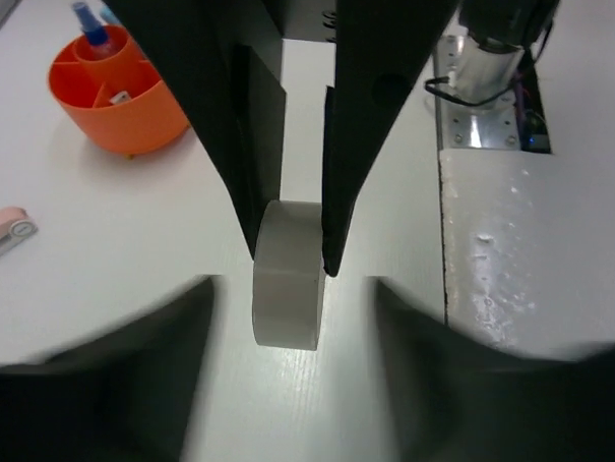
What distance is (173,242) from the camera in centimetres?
43.5

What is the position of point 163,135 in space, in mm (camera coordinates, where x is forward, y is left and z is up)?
(472, 171, 113)

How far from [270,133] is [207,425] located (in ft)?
0.984

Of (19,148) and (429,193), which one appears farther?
(19,148)

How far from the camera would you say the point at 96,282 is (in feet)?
1.372

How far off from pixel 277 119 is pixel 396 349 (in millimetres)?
87

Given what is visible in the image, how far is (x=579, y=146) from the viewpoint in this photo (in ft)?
1.489

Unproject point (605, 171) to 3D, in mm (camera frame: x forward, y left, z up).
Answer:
(434, -328, 65)

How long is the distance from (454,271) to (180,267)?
0.281 m

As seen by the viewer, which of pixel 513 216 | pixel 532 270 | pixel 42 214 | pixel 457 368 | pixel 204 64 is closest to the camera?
pixel 457 368

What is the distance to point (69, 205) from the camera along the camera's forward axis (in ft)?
1.546

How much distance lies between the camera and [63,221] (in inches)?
18.12

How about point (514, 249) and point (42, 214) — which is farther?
point (42, 214)

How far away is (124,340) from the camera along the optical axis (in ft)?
0.281

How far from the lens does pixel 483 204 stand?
0.425 m

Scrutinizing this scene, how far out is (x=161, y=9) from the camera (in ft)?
0.241

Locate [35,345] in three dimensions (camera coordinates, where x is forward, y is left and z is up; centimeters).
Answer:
(38.9, 27.1, -11.4)

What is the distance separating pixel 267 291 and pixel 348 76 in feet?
0.222

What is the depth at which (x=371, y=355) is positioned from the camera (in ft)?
1.175

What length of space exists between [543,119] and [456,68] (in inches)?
4.75

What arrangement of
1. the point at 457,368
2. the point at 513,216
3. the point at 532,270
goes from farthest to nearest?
the point at 513,216, the point at 532,270, the point at 457,368

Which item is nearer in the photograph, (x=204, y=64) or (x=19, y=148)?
(x=204, y=64)

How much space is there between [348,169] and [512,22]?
38.1 centimetres
